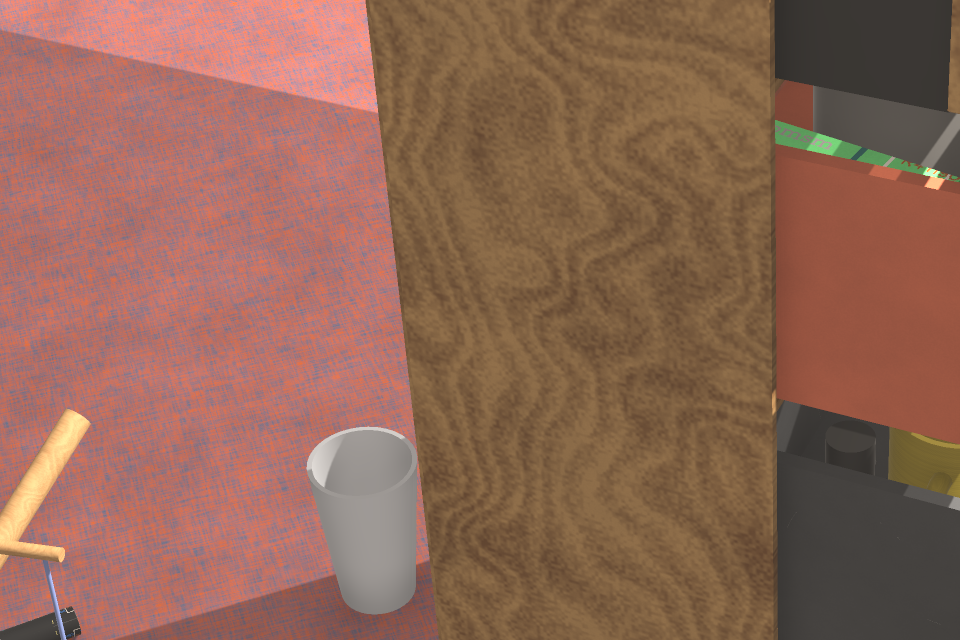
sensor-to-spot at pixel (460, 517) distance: 1.3 m.
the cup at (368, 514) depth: 1.5 m.
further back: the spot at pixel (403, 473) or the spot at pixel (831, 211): The spot at pixel (403, 473).
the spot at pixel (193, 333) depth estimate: 1.8 m.
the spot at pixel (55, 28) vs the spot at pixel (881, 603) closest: The spot at pixel (881, 603).
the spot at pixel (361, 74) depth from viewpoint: 2.1 m.
